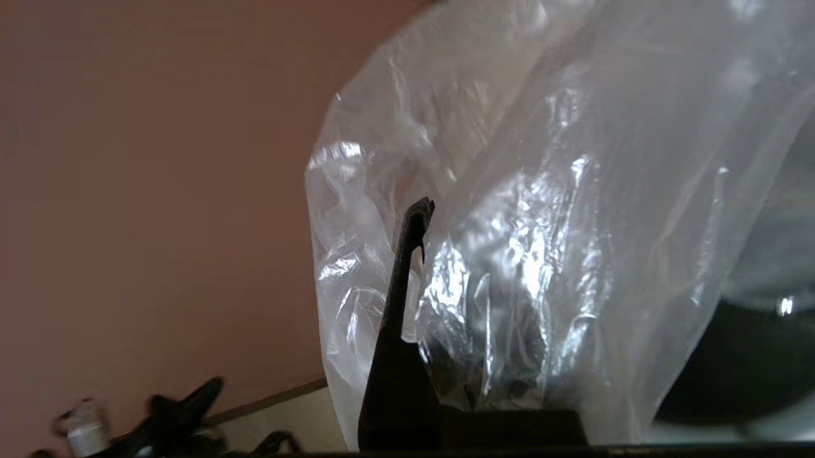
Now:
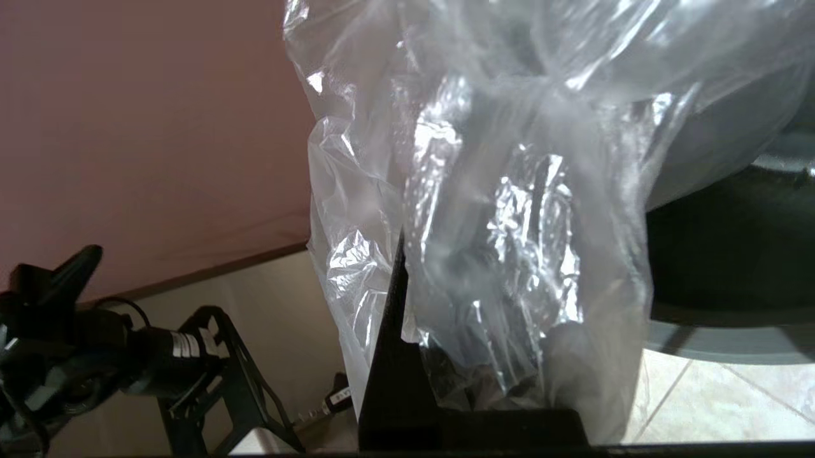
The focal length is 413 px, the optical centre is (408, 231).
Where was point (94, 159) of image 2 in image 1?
[202, 298]
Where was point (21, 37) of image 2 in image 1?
[175, 213]
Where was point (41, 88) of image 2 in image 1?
[179, 247]
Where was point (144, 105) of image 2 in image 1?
[244, 254]
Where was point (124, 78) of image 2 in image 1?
[234, 235]
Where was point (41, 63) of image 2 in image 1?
[182, 230]
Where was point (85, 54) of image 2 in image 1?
[211, 220]
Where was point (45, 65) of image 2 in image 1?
[185, 230]
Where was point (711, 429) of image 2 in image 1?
out of view
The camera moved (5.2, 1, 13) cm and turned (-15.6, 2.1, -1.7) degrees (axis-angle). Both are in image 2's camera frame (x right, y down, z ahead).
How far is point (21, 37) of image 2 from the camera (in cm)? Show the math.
Match in image 1: (175, 213)
Lens distortion: small
With the camera's turn undone = (175, 213) rotated by (15.6, -2.1, 1.7) degrees = (144, 86)
Parallax in x = 144 − 21 = 123 px
Pixels from centre = 144 − 408 = -264 px
Depth = (focal length × move right − pixels from centre × move ahead) / parallax = (413 × 5.2 − (-264) × 13) / 123 = (2147.6 − (-3432)) / 123 = 5579.6 / 123 = 45.4 cm
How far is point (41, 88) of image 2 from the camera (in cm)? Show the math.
Match in image 1: (179, 247)
Lens distortion: small
With the camera's turn undone = (179, 247) rotated by (15.6, -2.1, 1.7) degrees = (153, 124)
Parallax in x = 153 − 41 = 112 px
Pixels from centre = 153 − 408 = -255 px
Depth = (focal length × move right − pixels from centre × move ahead) / parallax = (413 × 5.2 − (-255) × 13) / 112 = (2147.6 − (-3315)) / 112 = 5462.6 / 112 = 48.8 cm
